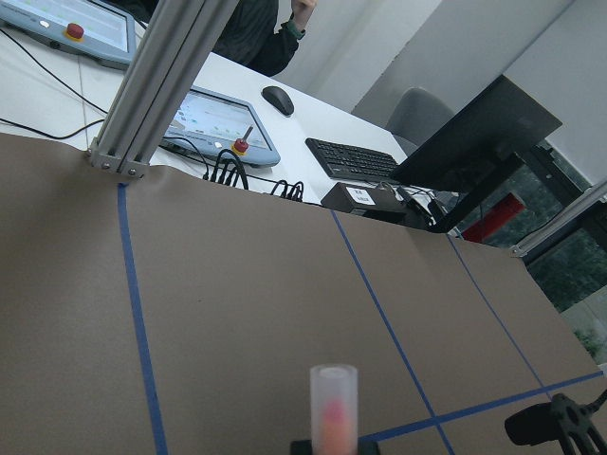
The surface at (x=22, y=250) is 0.000 meters above the tabletop.
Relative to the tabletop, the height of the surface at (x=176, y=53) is 0.182 meters.
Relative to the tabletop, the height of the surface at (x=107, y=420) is 0.000 meters.
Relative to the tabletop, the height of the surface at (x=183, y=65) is 0.172 meters.
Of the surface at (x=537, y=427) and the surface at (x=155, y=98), the surface at (x=537, y=427) is higher.
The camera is 0.385 meters above the tabletop.
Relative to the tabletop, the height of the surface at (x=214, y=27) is 0.224 meters.
